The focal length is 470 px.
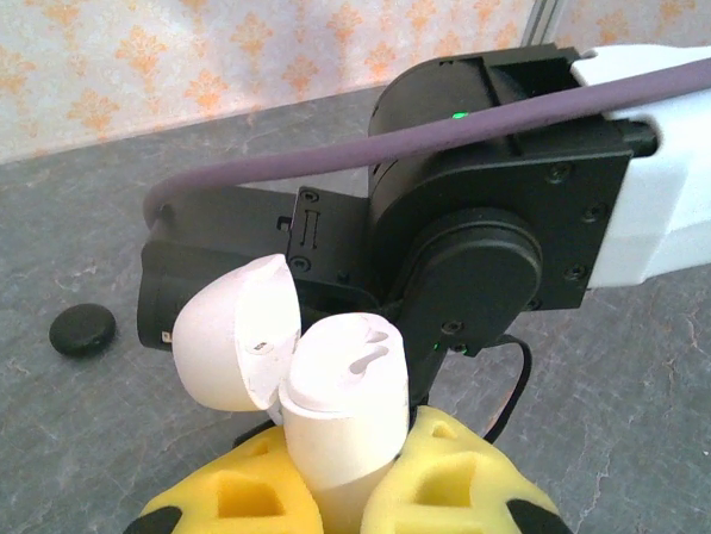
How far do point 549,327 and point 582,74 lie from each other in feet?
1.148

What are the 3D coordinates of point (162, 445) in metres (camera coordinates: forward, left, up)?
(0.331, 0.140, -0.129)

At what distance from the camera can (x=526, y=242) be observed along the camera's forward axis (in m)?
0.119

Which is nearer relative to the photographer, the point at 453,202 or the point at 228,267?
the point at 453,202

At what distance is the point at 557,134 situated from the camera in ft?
0.395

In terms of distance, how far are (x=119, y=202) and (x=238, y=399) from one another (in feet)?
1.660

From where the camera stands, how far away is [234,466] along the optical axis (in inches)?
2.79

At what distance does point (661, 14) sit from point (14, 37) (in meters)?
0.871

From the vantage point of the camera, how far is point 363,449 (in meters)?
0.069

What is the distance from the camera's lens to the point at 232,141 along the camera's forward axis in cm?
61.0

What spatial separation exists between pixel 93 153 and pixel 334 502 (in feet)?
2.005

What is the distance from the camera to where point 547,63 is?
5.83 inches

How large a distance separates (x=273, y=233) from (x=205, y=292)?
90 mm

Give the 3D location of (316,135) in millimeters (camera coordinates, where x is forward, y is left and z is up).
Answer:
(640, 54, 180)

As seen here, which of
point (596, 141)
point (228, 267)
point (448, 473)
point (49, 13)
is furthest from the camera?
point (49, 13)

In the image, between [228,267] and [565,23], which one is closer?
[228,267]

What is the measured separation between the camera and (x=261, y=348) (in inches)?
3.15

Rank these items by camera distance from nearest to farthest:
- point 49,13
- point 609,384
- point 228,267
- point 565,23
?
point 228,267 < point 609,384 < point 49,13 < point 565,23

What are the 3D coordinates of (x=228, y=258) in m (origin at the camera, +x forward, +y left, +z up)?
(0.154, 0.042, 0.003)

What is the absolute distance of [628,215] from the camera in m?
0.125

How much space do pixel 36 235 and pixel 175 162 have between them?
0.578ft

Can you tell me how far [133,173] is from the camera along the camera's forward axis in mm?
542

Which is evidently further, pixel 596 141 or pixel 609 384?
pixel 609 384
